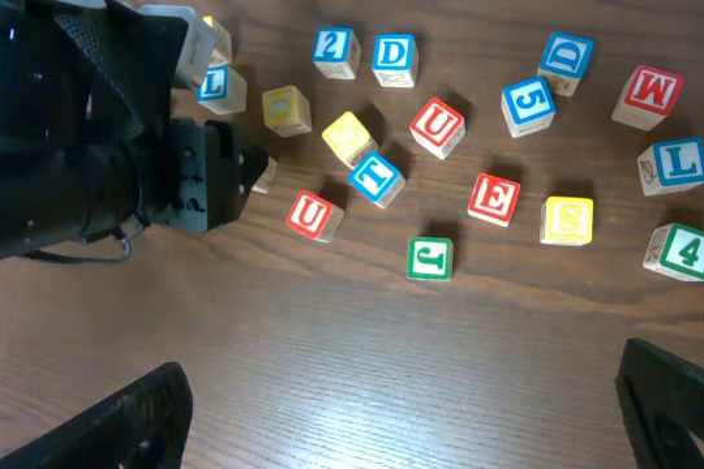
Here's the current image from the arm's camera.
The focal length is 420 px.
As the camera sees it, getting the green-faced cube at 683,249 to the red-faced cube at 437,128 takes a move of 15 cm left, 9 cm up and 4 cm forward.
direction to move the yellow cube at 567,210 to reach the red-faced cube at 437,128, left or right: left
